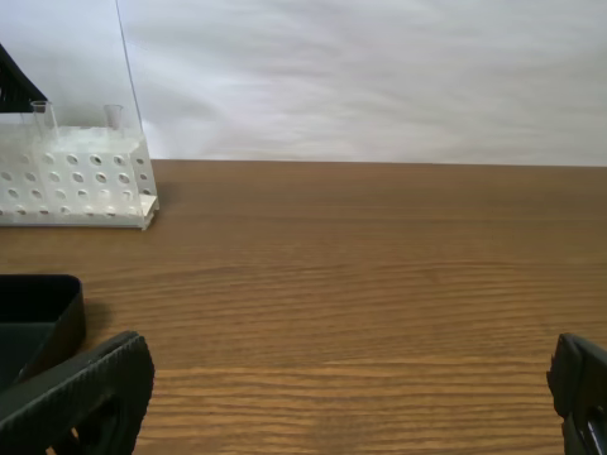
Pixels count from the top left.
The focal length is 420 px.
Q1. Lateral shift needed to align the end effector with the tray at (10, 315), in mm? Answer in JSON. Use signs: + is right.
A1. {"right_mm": -266}

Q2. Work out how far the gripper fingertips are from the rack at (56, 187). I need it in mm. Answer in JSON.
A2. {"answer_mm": 444}

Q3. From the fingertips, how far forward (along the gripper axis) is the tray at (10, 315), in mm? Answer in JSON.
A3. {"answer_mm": 171}

